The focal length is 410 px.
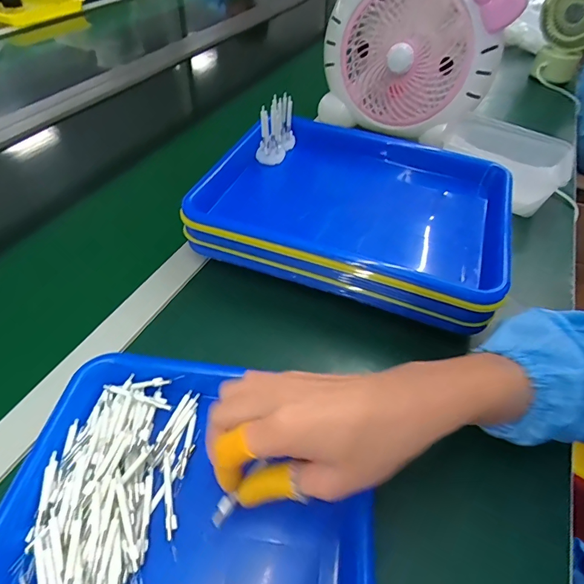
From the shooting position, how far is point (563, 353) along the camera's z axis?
280mm

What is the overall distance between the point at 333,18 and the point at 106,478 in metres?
0.62

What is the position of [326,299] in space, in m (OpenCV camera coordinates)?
(0.035, 0.008, 0.419)

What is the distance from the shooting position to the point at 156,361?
0.35 metres

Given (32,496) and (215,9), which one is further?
(215,9)

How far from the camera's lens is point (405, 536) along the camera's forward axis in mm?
298

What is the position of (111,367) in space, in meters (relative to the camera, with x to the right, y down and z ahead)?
(-0.152, 0.064, 0.345)

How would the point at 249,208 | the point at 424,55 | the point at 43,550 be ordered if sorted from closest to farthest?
the point at 43,550 → the point at 249,208 → the point at 424,55

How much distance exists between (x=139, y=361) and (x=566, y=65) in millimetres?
946

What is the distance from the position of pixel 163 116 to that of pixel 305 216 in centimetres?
116.1

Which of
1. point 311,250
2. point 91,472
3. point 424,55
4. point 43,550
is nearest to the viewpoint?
point 43,550

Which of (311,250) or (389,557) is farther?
(311,250)

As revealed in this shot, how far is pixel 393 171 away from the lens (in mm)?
524

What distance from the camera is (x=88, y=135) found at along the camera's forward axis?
1429 millimetres

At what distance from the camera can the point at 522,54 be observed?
77.6cm

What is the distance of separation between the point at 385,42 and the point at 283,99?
203 mm

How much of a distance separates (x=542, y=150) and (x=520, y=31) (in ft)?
1.08

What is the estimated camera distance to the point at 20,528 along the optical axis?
0.916ft

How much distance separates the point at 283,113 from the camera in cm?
51.1

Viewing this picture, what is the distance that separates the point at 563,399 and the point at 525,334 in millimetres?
51

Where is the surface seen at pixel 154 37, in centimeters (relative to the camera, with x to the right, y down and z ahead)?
(-42.4, -78.4, 125.8)

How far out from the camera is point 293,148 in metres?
0.53

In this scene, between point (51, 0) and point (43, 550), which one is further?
point (51, 0)
